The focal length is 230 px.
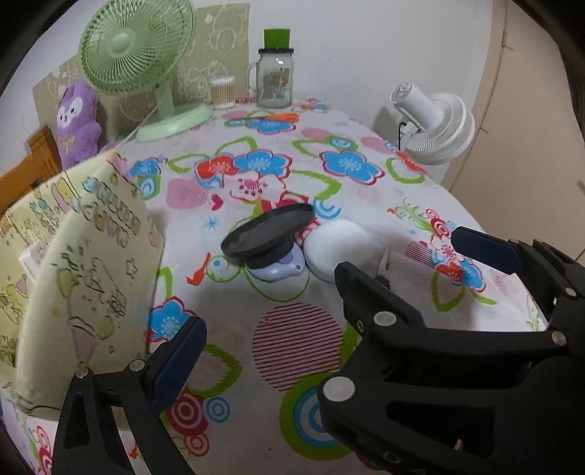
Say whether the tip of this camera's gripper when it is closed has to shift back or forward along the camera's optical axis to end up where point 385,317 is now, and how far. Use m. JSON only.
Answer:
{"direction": "back", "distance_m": 0.067}

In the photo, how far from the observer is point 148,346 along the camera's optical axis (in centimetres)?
12.2

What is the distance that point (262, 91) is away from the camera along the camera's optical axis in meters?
0.370

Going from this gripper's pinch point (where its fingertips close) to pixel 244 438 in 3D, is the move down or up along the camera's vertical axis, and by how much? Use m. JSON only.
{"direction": "down", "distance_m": 0.070}

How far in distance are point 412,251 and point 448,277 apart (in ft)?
0.136

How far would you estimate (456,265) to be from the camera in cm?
17.2

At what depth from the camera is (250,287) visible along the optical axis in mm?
156

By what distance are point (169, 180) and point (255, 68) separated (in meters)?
0.420

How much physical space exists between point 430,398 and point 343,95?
2.432 feet

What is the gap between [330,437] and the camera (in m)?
0.097

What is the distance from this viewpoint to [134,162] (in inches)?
10.50

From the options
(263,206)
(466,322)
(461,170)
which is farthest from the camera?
(461,170)

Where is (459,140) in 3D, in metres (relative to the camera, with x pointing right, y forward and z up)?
(0.468, 0.447, 0.325)

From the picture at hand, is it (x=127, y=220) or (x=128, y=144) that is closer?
(x=127, y=220)

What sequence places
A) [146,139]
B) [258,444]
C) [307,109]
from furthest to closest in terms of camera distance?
1. [307,109]
2. [146,139]
3. [258,444]

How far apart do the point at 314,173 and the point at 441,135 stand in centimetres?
53.5

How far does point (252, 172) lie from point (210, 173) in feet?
0.168

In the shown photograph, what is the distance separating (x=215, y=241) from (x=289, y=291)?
0.248ft

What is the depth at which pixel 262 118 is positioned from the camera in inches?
14.06

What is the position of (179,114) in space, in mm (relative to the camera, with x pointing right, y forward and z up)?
(-232, 343, 283)

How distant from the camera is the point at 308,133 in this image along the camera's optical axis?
0.314 meters

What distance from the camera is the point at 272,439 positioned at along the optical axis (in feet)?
0.315

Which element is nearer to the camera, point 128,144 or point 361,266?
point 361,266

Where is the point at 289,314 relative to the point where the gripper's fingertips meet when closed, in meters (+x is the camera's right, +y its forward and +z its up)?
(-0.003, 0.014, -0.005)

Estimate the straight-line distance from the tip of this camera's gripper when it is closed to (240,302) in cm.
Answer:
4.1

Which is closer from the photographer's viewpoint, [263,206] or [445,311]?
[445,311]

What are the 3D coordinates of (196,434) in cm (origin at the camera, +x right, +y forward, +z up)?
(-5.8, 9.2, -10.6)
